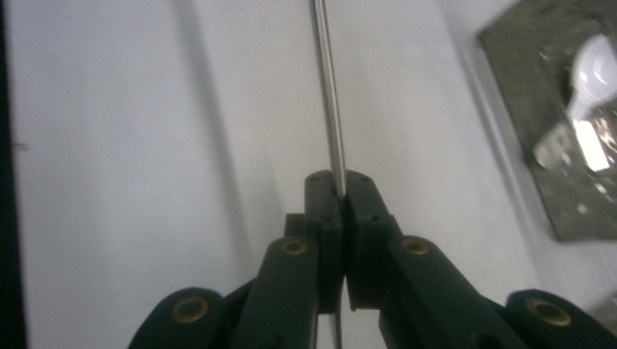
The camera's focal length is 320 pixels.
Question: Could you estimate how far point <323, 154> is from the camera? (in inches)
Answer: Roughly 5.8 in.

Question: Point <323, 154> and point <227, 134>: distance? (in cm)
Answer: ~4.5 cm

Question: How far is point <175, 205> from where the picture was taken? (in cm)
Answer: Looks like 11.9 cm.

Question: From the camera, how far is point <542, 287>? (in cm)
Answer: It's roughly 18.0 cm from the lens.

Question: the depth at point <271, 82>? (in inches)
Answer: 5.8 in from the camera.

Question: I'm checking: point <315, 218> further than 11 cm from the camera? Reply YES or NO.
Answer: NO.

